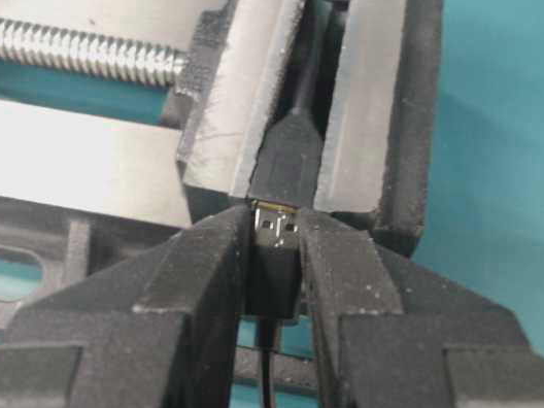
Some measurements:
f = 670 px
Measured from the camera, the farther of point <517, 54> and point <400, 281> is point <517, 54>.
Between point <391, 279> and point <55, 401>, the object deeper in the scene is point <391, 279>.
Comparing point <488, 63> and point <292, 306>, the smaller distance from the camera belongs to point <292, 306>.
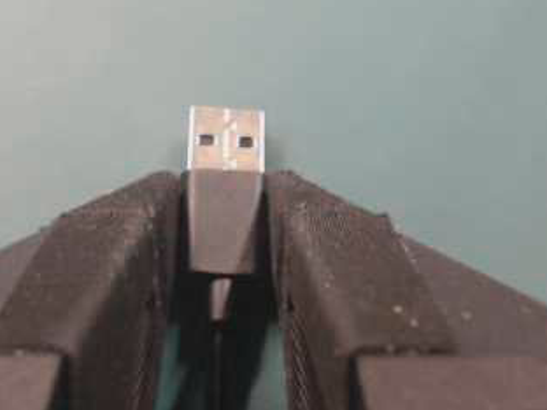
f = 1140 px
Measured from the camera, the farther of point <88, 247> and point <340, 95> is point <340, 95>.
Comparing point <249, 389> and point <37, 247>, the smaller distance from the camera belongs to point <37, 247>.
